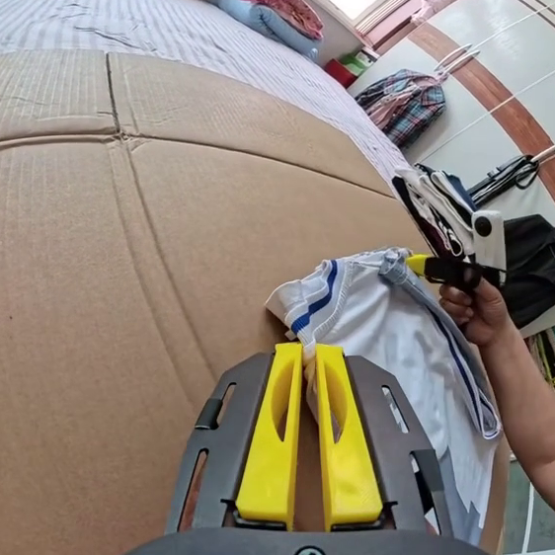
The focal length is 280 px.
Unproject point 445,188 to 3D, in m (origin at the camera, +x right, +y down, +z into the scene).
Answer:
(0.562, -0.336, 0.843)

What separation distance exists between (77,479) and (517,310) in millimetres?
2436

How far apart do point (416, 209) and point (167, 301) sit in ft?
3.24

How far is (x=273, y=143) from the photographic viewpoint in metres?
0.48

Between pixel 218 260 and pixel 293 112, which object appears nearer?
pixel 218 260

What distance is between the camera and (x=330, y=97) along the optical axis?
4.410ft

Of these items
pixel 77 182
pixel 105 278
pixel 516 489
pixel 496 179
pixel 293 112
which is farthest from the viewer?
pixel 496 179

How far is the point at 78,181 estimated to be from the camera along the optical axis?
0.706ft

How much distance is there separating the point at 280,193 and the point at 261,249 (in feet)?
0.44

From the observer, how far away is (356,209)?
55.1 cm

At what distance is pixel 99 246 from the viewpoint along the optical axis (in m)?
0.20

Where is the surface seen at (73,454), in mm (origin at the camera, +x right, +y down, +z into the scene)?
(-120, 91, 111)

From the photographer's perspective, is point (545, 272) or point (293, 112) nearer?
point (293, 112)

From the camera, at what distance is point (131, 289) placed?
194mm

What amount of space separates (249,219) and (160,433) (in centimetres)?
23.9

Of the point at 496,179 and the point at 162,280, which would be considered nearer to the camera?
the point at 162,280

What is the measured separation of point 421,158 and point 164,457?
2.77m

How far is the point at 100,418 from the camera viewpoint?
0.13 m

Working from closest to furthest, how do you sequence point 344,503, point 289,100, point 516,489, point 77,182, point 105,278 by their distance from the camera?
1. point 344,503
2. point 105,278
3. point 77,182
4. point 289,100
5. point 516,489

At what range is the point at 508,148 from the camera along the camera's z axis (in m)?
1.72

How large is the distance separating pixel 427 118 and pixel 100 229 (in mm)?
2675

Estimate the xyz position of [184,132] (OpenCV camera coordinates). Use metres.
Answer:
(-0.124, -0.198, 0.347)

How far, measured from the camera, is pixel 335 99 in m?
1.38
